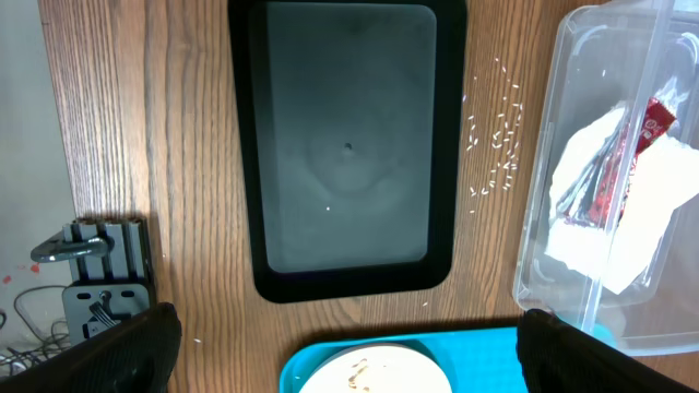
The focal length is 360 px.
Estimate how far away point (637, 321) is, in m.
0.433
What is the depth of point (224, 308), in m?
0.357
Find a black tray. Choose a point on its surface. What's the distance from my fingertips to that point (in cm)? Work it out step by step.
Where the fingertips would meet: at (348, 322), depth ~ 9.5 cm
Black tray: at (347, 66), depth ~ 31.6 cm
Forward = object depth - fingertip depth = 31.6 - 9.5 = 22.1 cm
Right of the fingertips ~ -0.2 cm
Down from the fingertips ~ -15.1 cm
Distance = sqrt(forward**2 + right**2 + down**2) = sqrt(22.1**2 + (-0.2)**2 + (-15.1)**2) = 26.8 cm
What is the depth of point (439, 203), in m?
0.366
